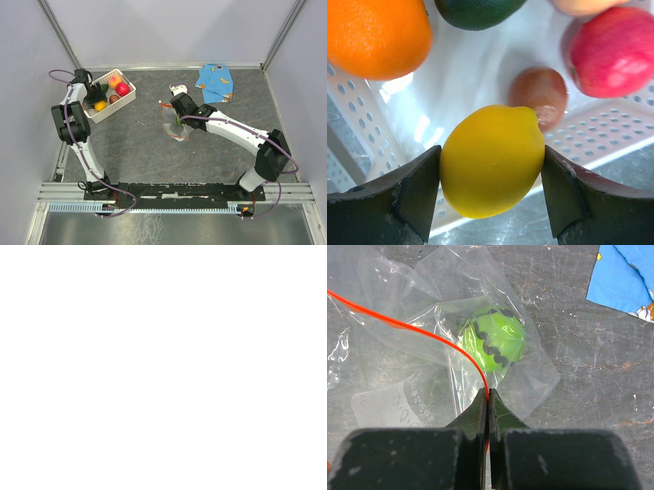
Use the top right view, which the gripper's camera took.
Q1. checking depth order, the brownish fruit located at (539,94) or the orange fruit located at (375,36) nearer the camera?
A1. It looks like the orange fruit is nearer.

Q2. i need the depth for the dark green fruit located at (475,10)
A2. 13.9 cm.

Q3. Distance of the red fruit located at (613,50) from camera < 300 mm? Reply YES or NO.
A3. YES.

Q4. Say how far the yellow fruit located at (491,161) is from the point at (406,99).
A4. About 13.0 cm.

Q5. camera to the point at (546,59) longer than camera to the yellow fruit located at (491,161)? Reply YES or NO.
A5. YES.

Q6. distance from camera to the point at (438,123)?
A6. I'd say 21.4 cm.

